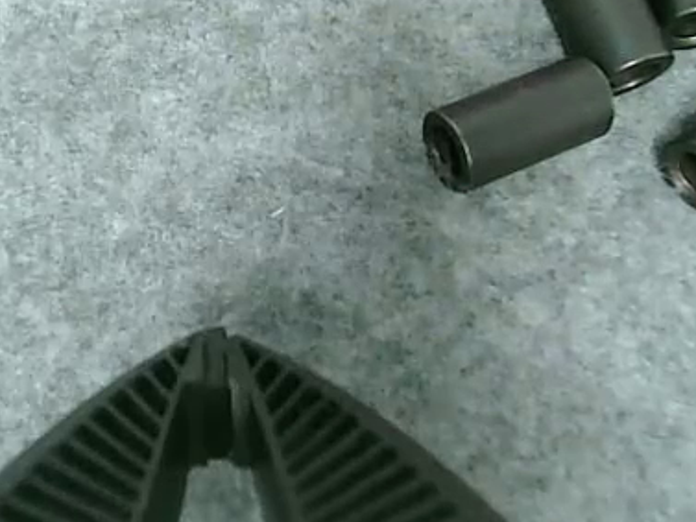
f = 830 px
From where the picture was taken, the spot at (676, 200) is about 18.4 cm away.
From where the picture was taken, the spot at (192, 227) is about 16.7 cm away.
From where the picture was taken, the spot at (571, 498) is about 16.4 cm away.
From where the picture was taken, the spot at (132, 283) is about 16.3 cm away.
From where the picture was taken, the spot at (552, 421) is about 16.8 cm away.
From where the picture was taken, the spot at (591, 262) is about 17.7 cm away.
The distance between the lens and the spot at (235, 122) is 17.5 cm.
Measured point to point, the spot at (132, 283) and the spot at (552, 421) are 8.6 cm apart.
